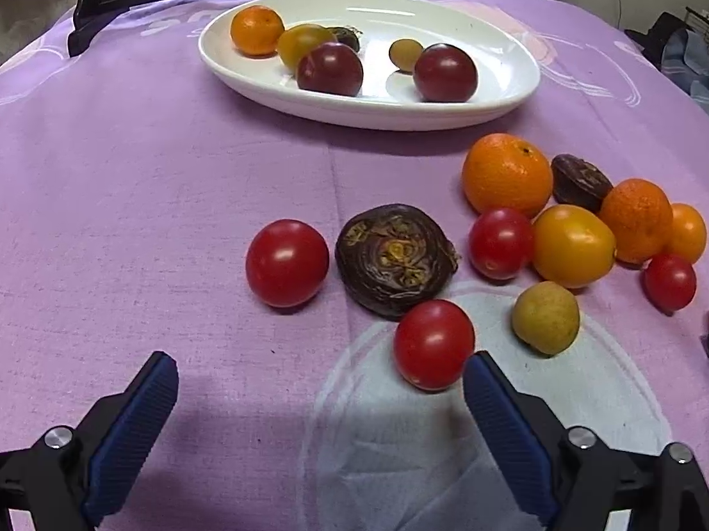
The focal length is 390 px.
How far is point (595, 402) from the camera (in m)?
0.121
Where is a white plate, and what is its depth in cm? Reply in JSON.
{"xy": [391, 103], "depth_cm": 17.8}
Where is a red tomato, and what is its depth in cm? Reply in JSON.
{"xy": [287, 256], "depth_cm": 13.7}
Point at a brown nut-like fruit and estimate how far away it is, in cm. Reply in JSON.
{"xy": [579, 184], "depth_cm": 17.6}
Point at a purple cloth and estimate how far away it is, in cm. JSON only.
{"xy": [74, 225], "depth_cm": 17.6}
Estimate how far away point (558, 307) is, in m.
0.124
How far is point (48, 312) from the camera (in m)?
0.144
